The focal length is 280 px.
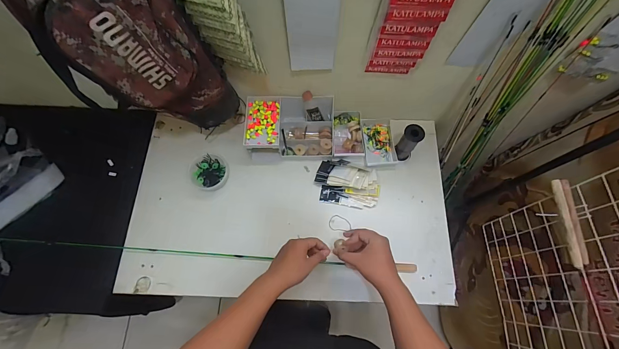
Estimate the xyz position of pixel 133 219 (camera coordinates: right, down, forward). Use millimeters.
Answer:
(-451, 114, 728)

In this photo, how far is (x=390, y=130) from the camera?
796 millimetres

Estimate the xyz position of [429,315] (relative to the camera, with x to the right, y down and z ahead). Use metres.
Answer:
(0.527, 0.615, 1.240)

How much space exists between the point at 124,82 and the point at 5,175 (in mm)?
592

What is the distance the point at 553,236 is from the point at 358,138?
52.6cm

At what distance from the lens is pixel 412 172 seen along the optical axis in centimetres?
77.0

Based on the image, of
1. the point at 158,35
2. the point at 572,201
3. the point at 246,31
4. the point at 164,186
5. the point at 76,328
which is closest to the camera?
the point at 158,35

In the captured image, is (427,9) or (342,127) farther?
(342,127)

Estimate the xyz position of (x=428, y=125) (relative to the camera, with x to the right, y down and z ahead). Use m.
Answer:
(0.345, -0.140, 0.820)

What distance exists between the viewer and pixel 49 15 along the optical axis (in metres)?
0.360

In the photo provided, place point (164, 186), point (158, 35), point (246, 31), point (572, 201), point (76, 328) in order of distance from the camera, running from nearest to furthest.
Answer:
point (158, 35) < point (246, 31) < point (572, 201) < point (164, 186) < point (76, 328)

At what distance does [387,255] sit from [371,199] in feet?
0.657

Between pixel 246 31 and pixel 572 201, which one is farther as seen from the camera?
pixel 572 201

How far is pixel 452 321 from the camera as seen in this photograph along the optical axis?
1.168 meters

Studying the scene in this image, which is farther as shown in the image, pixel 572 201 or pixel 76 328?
pixel 76 328

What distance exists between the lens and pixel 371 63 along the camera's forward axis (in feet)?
2.006

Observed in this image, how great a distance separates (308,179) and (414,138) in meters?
0.290

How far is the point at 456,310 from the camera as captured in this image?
3.791 feet

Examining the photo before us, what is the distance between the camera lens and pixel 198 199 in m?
0.767

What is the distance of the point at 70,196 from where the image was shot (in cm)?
74.9

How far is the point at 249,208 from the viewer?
77.3cm

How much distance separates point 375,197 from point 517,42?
429 millimetres

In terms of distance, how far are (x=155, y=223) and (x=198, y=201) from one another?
0.379 ft
